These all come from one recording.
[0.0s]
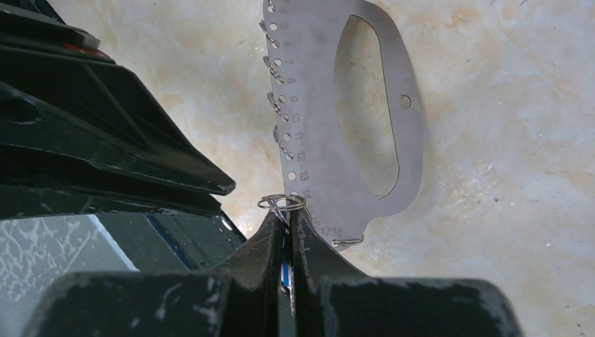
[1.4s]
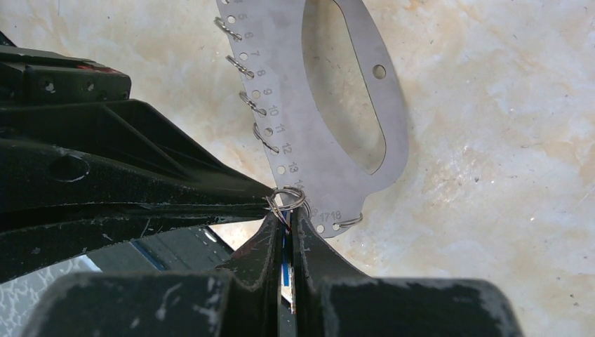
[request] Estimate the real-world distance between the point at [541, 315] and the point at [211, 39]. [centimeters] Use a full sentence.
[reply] Measured in 3D, the distance from the point at [541, 315] to the point at [211, 39] is 27.0 centimeters.
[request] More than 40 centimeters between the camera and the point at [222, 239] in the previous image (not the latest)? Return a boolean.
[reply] false
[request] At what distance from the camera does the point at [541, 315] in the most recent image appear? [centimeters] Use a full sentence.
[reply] The depth of the point at [541, 315] in the most recent image is 18.1 centimeters.
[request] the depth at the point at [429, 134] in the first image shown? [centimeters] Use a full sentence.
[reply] The camera depth at the point at [429, 134] in the first image shown is 18.2 centimeters.
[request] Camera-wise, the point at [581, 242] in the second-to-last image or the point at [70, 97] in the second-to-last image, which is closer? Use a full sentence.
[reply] When the point at [581, 242] in the second-to-last image and the point at [70, 97] in the second-to-last image are compared by distance to the camera, the closer is the point at [70, 97] in the second-to-last image.
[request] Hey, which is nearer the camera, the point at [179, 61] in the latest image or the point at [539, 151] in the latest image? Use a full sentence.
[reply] Comparing the point at [179, 61] in the latest image with the point at [539, 151] in the latest image, the nearer to the camera is the point at [539, 151] in the latest image.
